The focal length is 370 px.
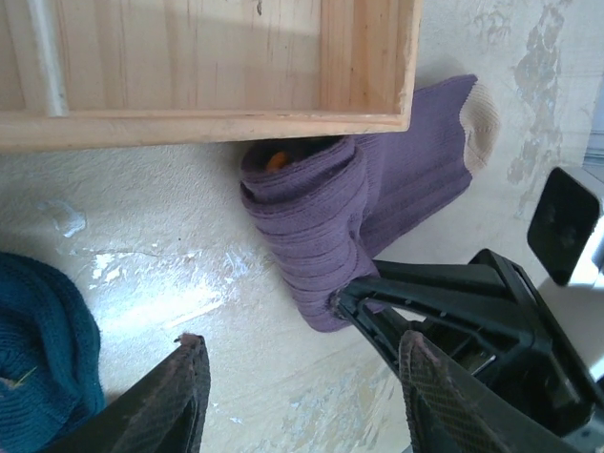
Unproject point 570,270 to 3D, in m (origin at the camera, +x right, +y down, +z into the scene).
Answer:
(0.109, 0.018, 0.150)

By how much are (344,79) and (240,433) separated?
0.181 metres

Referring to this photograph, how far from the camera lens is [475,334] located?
15.8 cm

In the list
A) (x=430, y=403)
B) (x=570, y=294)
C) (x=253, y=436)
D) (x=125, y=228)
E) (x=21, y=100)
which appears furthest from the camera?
(x=253, y=436)

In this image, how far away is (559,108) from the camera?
1.207ft

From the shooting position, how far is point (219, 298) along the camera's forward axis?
0.538 ft

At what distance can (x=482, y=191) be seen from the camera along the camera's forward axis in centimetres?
30.4

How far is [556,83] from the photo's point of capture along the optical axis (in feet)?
1.137

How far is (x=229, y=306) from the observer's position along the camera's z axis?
0.168 metres

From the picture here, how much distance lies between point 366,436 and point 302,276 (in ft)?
0.638

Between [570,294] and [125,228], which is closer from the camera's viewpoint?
[125,228]

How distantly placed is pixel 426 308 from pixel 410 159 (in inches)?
3.51

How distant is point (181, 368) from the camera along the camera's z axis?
77 millimetres

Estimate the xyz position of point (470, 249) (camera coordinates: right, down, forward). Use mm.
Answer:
(144, 19, 317)

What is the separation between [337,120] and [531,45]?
0.272 metres

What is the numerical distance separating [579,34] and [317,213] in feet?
1.250

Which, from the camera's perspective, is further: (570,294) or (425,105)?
(425,105)

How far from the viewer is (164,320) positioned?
14.9 cm

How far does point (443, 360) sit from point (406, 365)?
19 mm

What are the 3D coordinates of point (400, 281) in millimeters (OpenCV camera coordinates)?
(45, 25, 170)

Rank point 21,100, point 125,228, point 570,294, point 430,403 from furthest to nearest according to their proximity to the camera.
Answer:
point 570,294
point 125,228
point 21,100
point 430,403

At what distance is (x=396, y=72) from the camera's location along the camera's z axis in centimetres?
13.4
